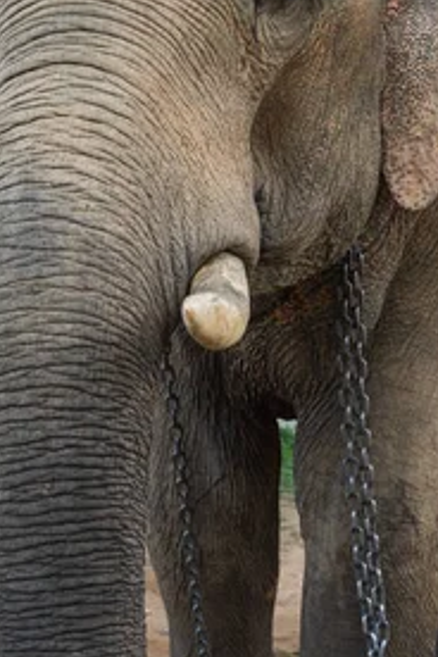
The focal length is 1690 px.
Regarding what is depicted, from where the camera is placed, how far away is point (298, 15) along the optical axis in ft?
8.87

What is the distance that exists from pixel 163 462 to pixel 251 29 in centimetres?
158

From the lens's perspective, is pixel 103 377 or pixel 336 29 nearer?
pixel 103 377

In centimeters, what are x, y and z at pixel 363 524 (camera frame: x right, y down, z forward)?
(27, 37, 320)

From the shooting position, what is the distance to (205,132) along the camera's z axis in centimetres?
248

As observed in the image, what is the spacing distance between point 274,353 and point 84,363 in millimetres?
1228

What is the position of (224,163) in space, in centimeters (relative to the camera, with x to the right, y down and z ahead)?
(1, -24, 250)

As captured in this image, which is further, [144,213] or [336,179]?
[336,179]

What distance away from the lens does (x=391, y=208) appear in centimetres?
316

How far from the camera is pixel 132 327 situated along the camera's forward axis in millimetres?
2227

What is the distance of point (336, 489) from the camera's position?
3.28 metres

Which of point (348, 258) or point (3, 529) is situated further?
point (348, 258)

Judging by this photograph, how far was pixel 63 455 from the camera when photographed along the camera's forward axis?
216 cm

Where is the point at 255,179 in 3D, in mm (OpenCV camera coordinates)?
(59, -238, 2713)

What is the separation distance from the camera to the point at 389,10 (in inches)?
119

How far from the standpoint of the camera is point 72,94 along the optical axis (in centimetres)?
233

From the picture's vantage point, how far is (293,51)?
8.89 ft

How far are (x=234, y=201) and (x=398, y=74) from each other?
0.63 m

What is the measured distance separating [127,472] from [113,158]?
426 mm

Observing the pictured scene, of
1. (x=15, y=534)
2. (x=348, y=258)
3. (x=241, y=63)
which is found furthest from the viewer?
(x=348, y=258)

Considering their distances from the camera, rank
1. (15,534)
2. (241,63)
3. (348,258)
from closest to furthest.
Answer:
(15,534) → (241,63) → (348,258)

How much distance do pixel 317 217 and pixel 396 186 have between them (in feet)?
0.73

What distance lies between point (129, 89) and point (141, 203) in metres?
0.18
